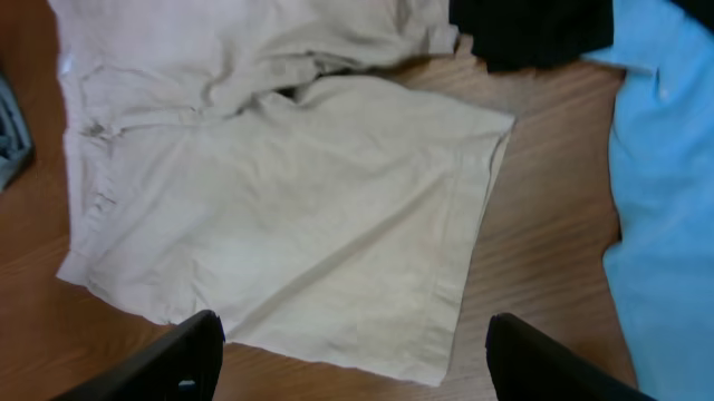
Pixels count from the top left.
What's the range from the camera to the surface at 686,29?

23.8 cm

Compute the norm of the vector from the surface at 391,119 to the surface at 372,48.

7.0 cm

The surface at 391,119 or the surface at 569,160, which one's closer?

the surface at 569,160

